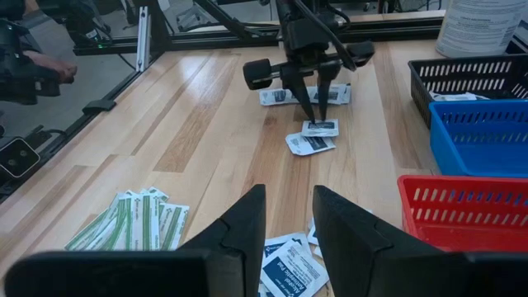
> Would nudging the white antiseptic packet at column 323, row 129 a little to the right in the camera's view make the gap between the white antiseptic packet at column 323, row 129 and the gripper larger or smaller?
(A) smaller
(B) larger
B
> In the camera image, if the gripper moves a little to the left, is it moving toward or away from the white antiseptic packet at column 323, row 129?
(A) toward
(B) away from
B
